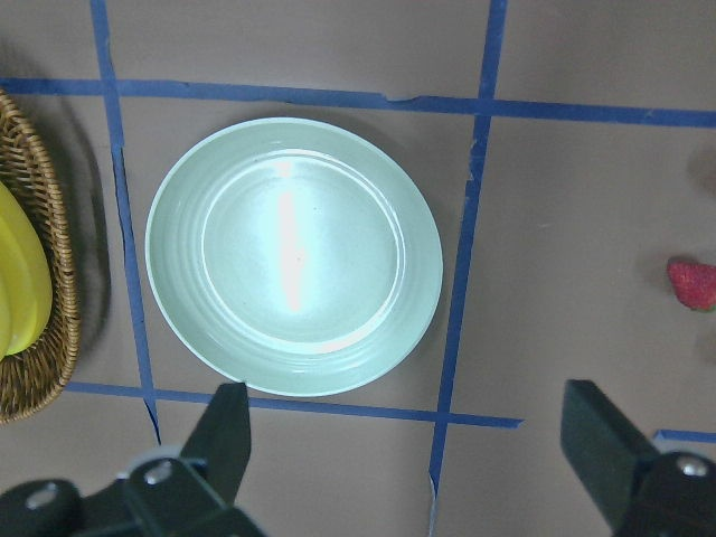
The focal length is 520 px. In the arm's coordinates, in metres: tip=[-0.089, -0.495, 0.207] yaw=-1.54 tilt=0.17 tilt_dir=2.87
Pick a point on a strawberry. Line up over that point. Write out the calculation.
Strawberry: at (691, 279)
Going straight down, the gripper lands at: (405, 220)
Error right in the image ≈ 0.185 m
Error up in the image ≈ -0.039 m
Image right, in the arm's axes = (cos(yaw), sin(yaw)) = (cos(-1.54), sin(-1.54)) = (0.031, -1.000)
Image up, in the arm's axes = (-sin(yaw), cos(yaw)) = (1.000, 0.031)
Move = error right × image right + error up × image up = 0.185 × (0.031, -1.000) + (-0.039) × (1.000, 0.031) = (-0.033, -0.186) m
Target = tip + move = (-0.089, -0.495) + (-0.033, -0.186) = (-0.122, -0.681) m
Distance to move = √((-0.033)² + (-0.186)²) = 0.189 m
Lined up to begin with (within 0.02 m)? 0.189 ≥ 0.02, so no
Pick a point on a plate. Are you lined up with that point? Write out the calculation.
Plate: at (294, 254)
Going straight down, the gripper lands at: (405, 220)
Error right in the image ≈ -0.076 m
Error up in the image ≈ -0.028 m
Image right, in the arm's axes = (cos(yaw), sin(yaw)) = (cos(-1.54), sin(-1.54)) = (0.031, -1.000)
Image up, in the arm's axes = (-sin(yaw), cos(yaw)) = (1.000, 0.031)
Move = error right × image right + error up × image up = -0.076 × (0.031, -1.000) + (-0.028) × (1.000, 0.031) = (-0.030, 0.075) m
Target = tip + move = (-0.089, -0.495) + (-0.030, 0.075) = (-0.119, -0.420) m
Distance to move = √((-0.030)² + 0.075²) = 0.081 m
Lined up (within 0.02 m)? 0.081 ≥ 0.02, so no
